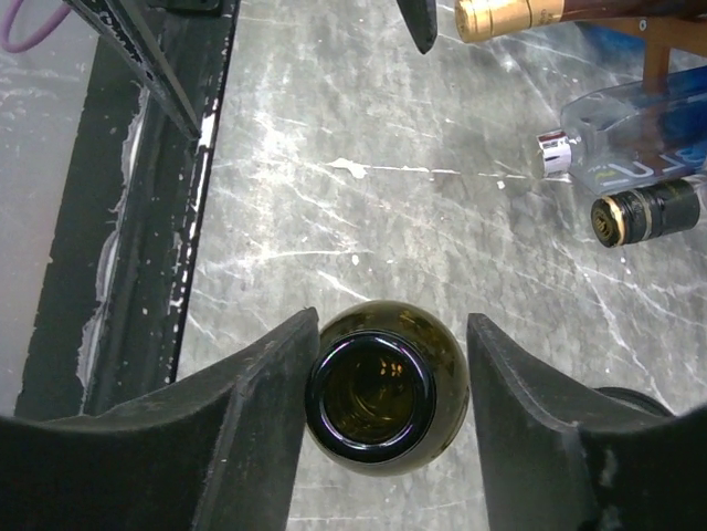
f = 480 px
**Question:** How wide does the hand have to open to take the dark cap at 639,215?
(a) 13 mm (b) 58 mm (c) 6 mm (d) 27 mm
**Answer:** (d) 27 mm

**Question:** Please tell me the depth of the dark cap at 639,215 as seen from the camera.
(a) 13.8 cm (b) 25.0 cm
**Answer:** (b) 25.0 cm

